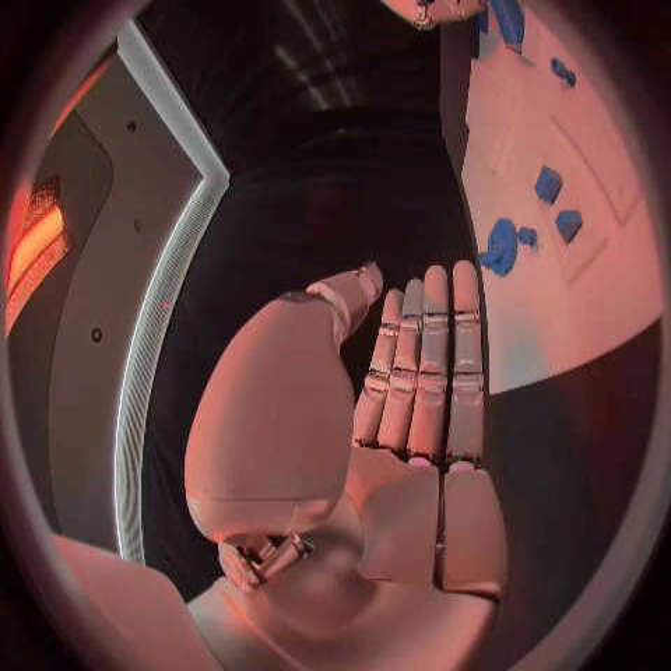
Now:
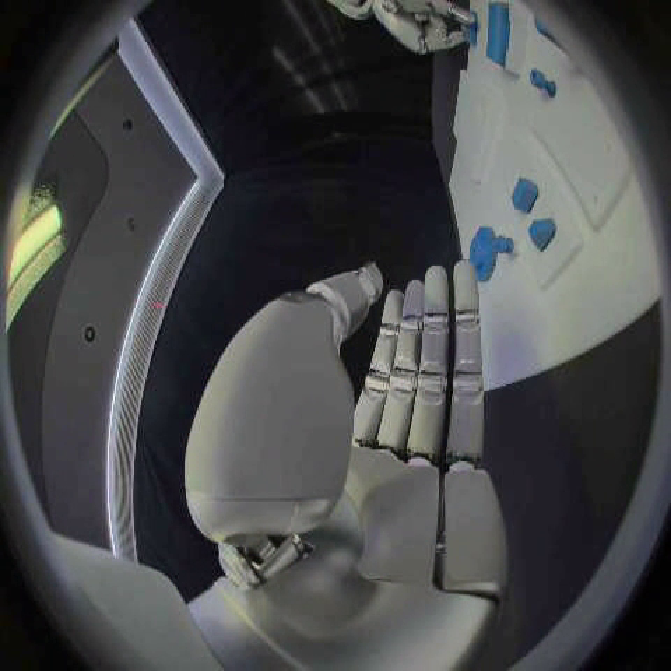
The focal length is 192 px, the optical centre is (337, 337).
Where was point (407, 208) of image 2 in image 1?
[415, 204]
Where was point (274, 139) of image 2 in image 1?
[279, 137]
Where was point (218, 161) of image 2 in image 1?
[223, 161]
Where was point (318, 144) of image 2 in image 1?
[323, 141]
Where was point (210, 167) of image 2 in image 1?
[215, 167]
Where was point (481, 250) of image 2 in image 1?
[501, 242]
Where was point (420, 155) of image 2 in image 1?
[427, 150]
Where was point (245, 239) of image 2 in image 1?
[251, 238]
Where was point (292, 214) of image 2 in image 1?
[299, 212]
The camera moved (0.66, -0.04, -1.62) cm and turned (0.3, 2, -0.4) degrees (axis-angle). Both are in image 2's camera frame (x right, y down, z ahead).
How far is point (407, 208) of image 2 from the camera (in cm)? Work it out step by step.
Same point in image 1: (415, 204)
Lens distortion: too large to triangulate
Depth by eye ≈ 75.5 cm
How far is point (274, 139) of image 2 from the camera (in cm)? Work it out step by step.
Same point in image 1: (279, 137)
Lens distortion: too large to triangulate
Depth by eye ≈ 107.3 cm
